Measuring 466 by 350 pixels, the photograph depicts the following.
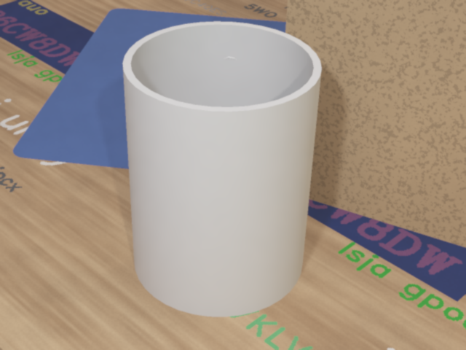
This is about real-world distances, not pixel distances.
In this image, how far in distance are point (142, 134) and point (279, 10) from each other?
326 millimetres

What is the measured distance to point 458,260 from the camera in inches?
14.45

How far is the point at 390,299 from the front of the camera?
0.34 m

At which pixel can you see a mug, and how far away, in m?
(220, 163), 0.290 m

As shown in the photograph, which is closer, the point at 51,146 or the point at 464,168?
the point at 464,168

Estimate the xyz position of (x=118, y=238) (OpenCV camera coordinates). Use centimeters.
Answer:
(-5.3, 3.0, 37.4)

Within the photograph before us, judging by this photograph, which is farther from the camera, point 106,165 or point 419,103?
point 106,165

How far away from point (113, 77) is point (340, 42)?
19.6cm

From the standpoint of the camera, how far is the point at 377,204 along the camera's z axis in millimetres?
386

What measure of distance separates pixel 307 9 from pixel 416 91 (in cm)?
5.9

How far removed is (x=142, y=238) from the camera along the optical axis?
1.087 feet

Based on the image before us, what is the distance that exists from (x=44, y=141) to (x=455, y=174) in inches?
8.65

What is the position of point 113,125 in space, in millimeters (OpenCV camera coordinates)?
(-68, -28, 458)

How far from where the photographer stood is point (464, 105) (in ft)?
1.11

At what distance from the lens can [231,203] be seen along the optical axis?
301 millimetres

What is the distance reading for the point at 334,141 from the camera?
37.9 cm

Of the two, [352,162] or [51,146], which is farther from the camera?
[51,146]

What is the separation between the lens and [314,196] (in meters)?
0.40
